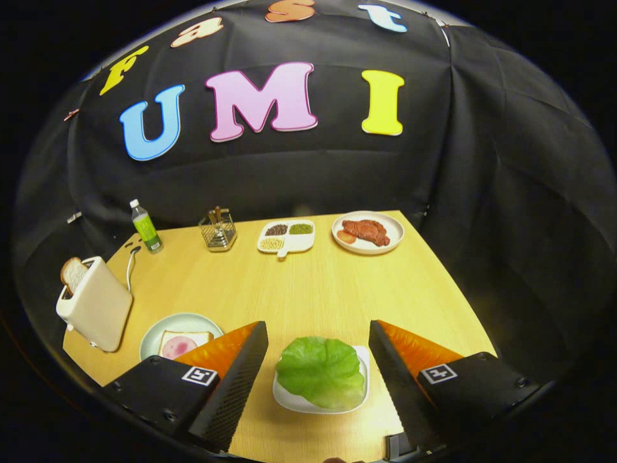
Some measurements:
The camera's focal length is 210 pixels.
How far apart, point to point, are the bench @ x=316, y=289 and the green bottle @ x=146, y=226? Answer in a sentence.
The actual distance between the bench @ x=316, y=289 and the green bottle @ x=146, y=226 is close to 60.5 cm.

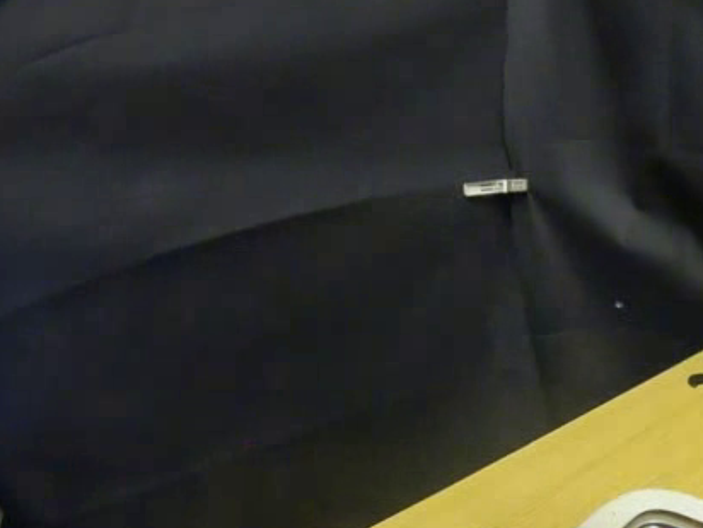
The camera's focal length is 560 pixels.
How far apart, point to point, are the spot at x=388, y=161 and the spot at x=500, y=248? Answer in a sentence.
The actual distance between the spot at x=388, y=161 and the spot at x=500, y=248 is close to 25.1 cm.

